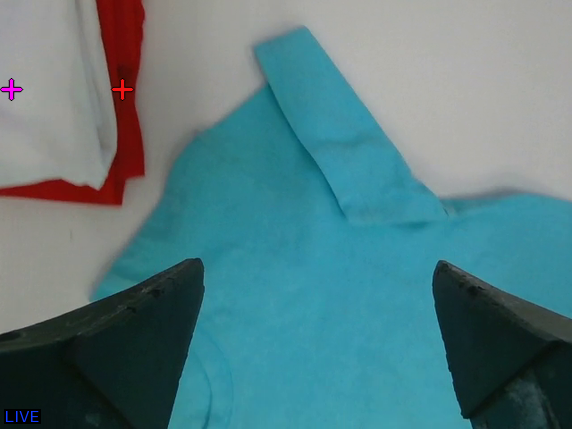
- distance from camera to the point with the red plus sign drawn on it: 26.5 cm
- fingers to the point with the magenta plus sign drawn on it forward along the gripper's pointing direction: 11.0 cm
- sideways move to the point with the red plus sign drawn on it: left: 13.5 cm
